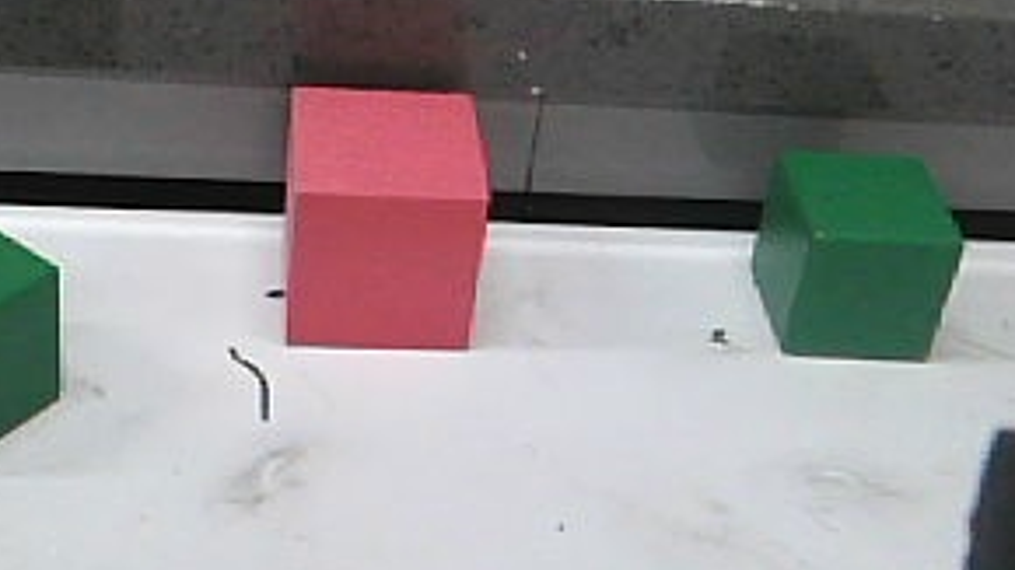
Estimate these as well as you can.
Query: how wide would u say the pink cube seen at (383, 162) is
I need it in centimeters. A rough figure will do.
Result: Approximately 6 centimeters.
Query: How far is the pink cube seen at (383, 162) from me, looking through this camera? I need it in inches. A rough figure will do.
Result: It's 21 inches away.
